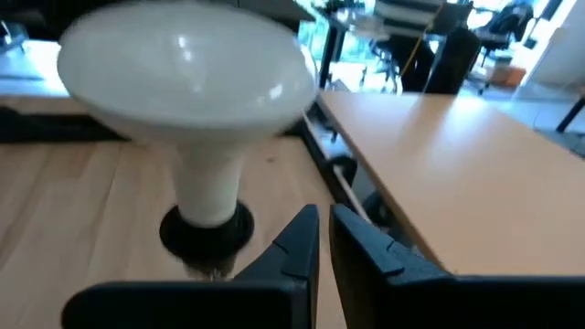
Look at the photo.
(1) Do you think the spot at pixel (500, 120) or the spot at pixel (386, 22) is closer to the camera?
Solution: spot at pixel (500, 120)
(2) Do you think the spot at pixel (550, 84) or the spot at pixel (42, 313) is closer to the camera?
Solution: spot at pixel (42, 313)
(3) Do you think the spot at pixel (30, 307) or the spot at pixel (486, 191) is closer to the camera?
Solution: spot at pixel (30, 307)
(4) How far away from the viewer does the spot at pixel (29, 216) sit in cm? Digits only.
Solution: 40.3
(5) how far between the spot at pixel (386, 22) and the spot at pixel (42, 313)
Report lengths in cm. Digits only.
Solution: 220.2
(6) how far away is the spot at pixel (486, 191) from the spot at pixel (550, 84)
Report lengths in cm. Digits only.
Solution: 406.1
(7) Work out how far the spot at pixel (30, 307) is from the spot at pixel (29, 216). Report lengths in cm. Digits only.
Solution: 14.5
